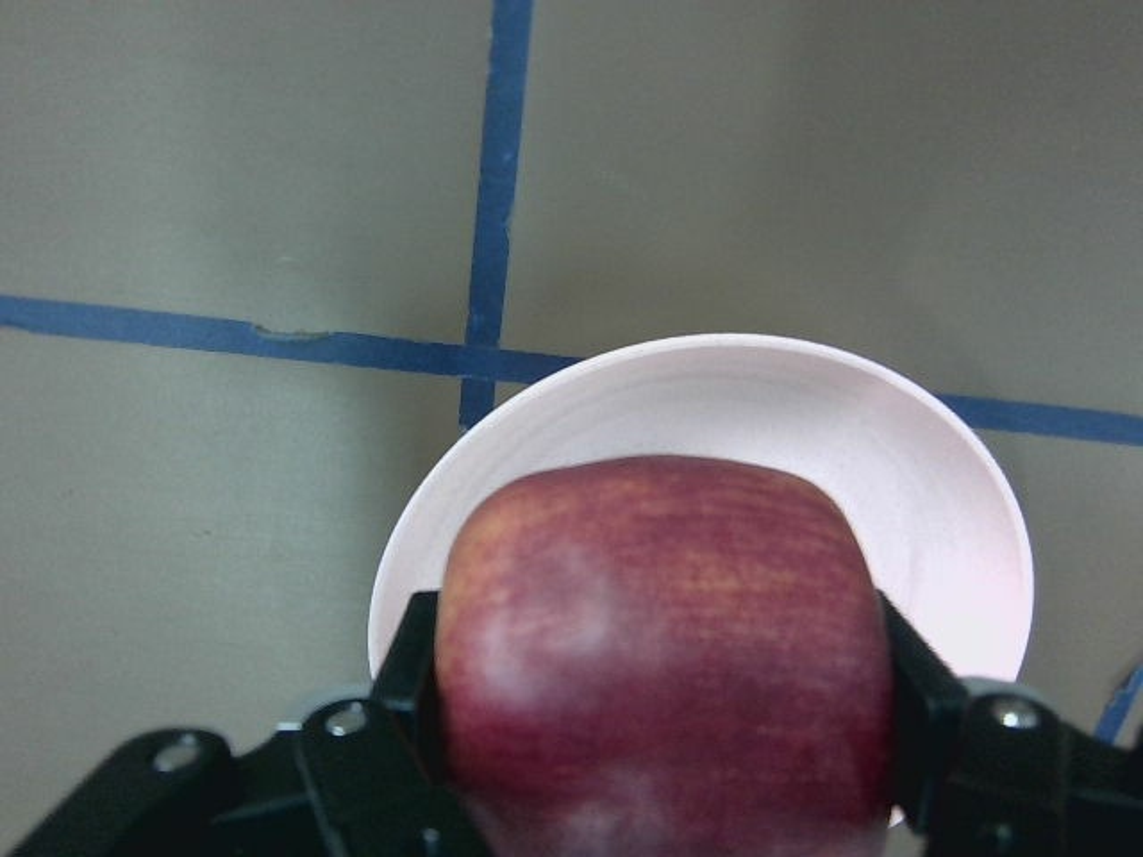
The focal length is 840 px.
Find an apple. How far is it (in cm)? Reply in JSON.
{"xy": [665, 679], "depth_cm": 11.1}
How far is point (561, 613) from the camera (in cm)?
11.6
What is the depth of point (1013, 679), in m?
0.26
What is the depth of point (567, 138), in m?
0.22
